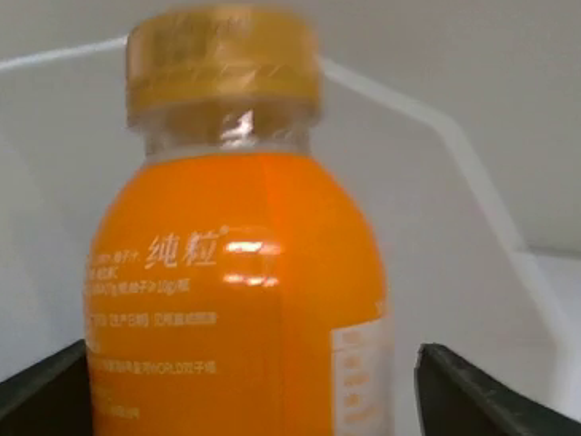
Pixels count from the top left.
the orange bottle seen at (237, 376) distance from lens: 109 millimetres.
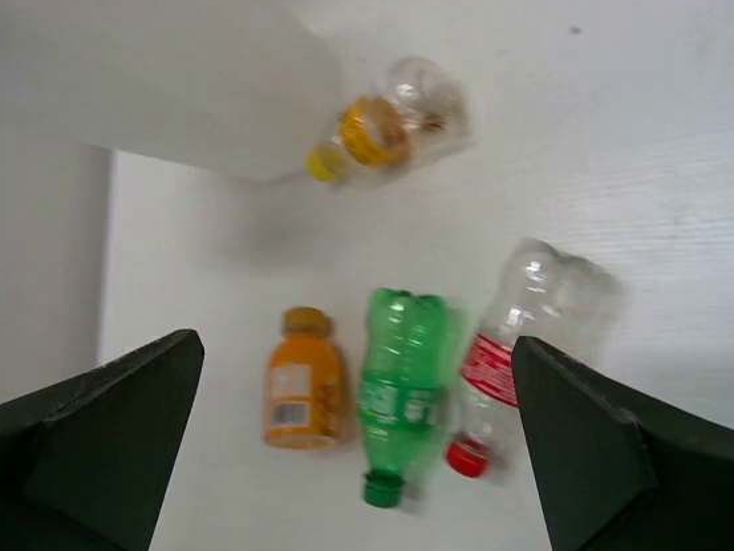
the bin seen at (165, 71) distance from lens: 360 millimetres.
